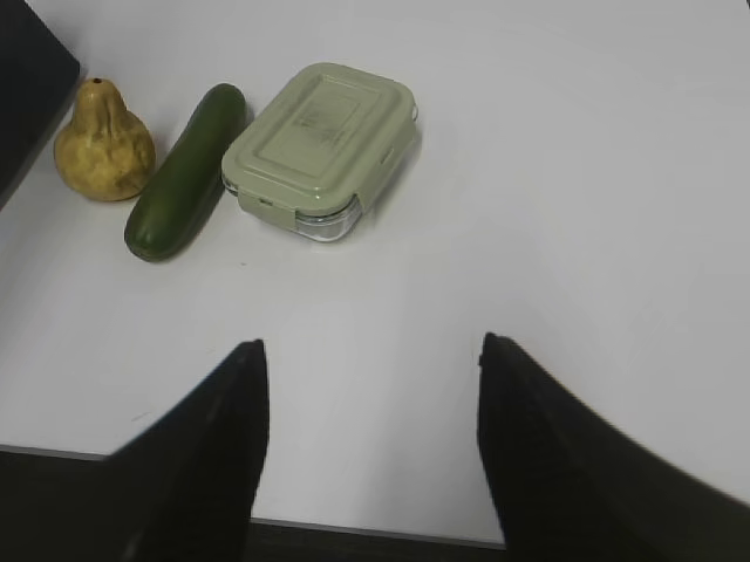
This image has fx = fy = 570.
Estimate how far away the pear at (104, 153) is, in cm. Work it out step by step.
Actual size: about 7.3 cm
Edges: (84, 197), (126, 108)
Size in the image = sqrt((126 - 84)^2 + (197 - 108)^2) = 98 px
Distance from the camera = focal length * actual size / size in the image = 570 * 7.3 / 98 = 42.5 cm
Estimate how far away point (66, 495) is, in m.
0.069
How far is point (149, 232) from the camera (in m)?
0.398
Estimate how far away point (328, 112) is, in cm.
41.6
